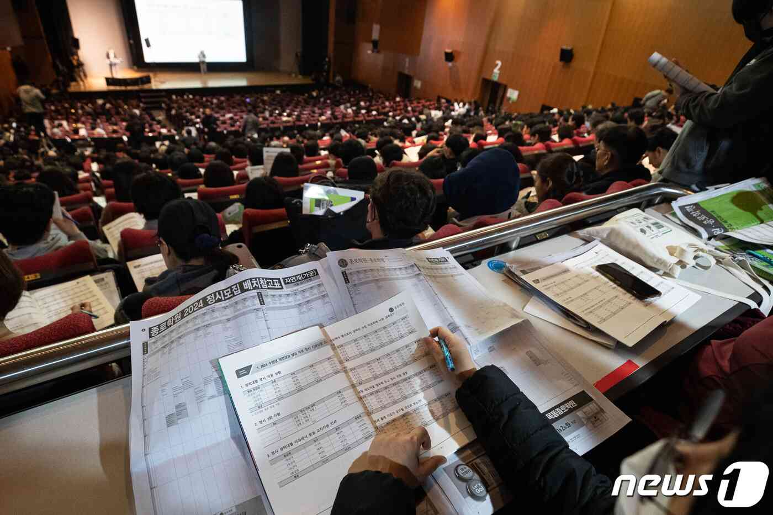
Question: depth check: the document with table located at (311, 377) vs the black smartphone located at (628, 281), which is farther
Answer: the black smartphone

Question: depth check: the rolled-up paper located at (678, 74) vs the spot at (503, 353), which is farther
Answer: the rolled-up paper located at (678, 74)

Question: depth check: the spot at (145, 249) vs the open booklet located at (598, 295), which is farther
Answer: the spot at (145, 249)

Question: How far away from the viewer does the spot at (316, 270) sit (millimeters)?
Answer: about 710 mm

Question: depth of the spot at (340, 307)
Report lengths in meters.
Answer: about 0.69 m

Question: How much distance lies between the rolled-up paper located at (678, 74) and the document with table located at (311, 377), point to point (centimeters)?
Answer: about 148 cm

